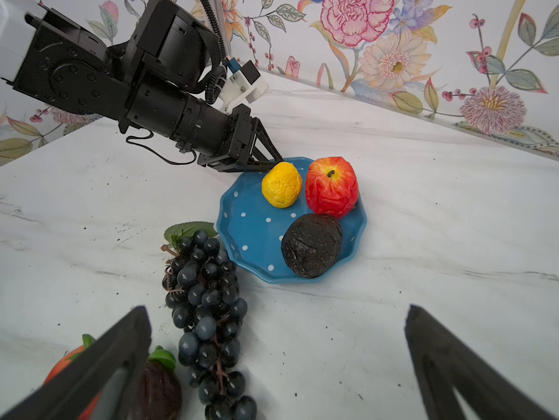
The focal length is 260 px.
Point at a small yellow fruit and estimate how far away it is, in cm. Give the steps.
Location: (281, 182)
Opposite edges: (268, 201), (297, 171)
Size in the image = sqrt((297 - 268)^2 + (201 - 171)^2) = 42 px
Physical size: about 5.5 cm
Distance from the camera = focal length * physical size / size in the image = 260 * 5.5 / 42 = 34.0 cm
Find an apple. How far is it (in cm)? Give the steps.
Location: (333, 191)
Opposite edges: (305, 187), (358, 187)
Size in the image = 358 - 305 = 53 px
Physical size: about 6.3 cm
Distance from the camera = focal length * physical size / size in the image = 260 * 6.3 / 53 = 30.9 cm
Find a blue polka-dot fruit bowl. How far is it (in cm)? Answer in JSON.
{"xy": [252, 225], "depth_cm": 35.7}
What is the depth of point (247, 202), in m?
0.383
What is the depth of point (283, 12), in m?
0.637
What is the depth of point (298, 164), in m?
0.413
